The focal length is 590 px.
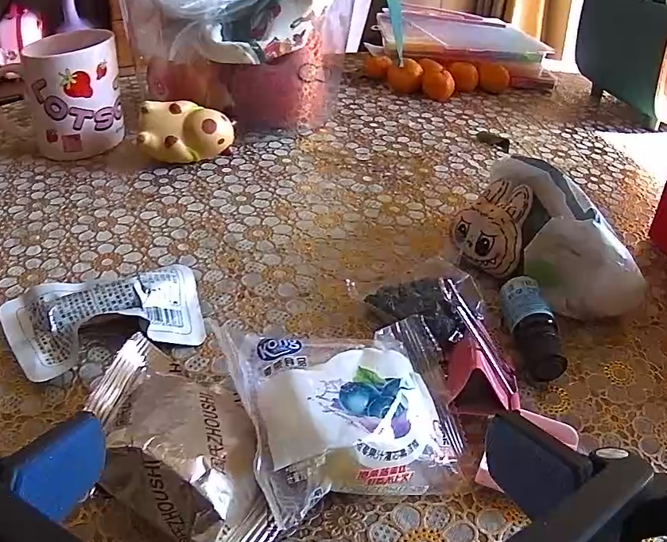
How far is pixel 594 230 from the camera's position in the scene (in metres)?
0.29

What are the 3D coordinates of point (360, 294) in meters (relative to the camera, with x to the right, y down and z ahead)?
(0.016, 0.013, 0.342)

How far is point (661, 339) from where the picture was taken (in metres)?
0.32

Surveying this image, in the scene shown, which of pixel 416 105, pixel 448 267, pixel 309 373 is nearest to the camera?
pixel 309 373

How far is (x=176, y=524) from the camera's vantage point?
0.20 meters

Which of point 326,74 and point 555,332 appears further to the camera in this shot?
point 326,74

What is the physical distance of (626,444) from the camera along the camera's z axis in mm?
259

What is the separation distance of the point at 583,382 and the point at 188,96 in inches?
14.62

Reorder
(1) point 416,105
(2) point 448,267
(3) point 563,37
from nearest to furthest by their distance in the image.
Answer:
(2) point 448,267 → (1) point 416,105 → (3) point 563,37

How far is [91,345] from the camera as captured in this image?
0.968ft

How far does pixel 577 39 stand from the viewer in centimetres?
63.2

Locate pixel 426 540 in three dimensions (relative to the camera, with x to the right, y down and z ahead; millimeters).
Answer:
(38, 107, 220)

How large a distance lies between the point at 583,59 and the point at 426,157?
1.009 ft

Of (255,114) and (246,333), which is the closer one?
(246,333)

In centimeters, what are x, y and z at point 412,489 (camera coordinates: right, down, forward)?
(3.2, 8.5, 22.3)

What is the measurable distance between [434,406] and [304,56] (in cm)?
33.9

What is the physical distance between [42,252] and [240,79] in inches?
8.32

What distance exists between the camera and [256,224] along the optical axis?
0.39 metres

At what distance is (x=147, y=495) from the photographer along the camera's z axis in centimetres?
19.7

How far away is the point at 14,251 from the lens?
0.36m

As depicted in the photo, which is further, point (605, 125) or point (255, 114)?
point (605, 125)

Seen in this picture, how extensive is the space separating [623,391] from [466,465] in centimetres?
10.5

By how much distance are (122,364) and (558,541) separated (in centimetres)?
21.9
